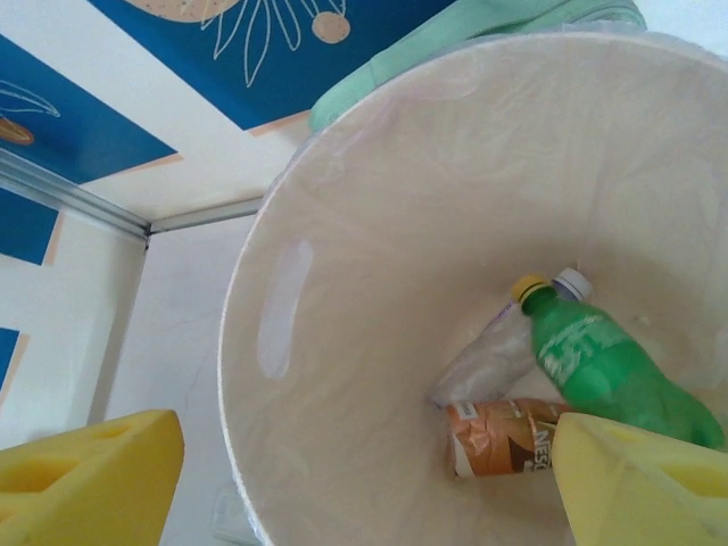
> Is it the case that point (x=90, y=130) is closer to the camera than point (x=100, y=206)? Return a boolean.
True
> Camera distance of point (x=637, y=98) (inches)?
7.9
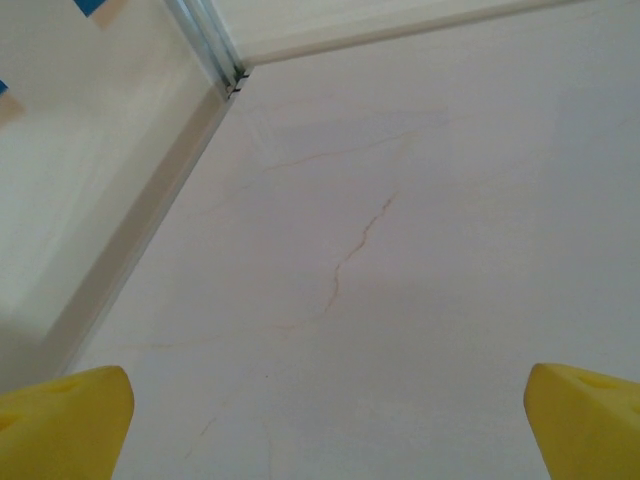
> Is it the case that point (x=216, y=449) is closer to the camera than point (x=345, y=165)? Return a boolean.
True
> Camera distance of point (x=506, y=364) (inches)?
7.3
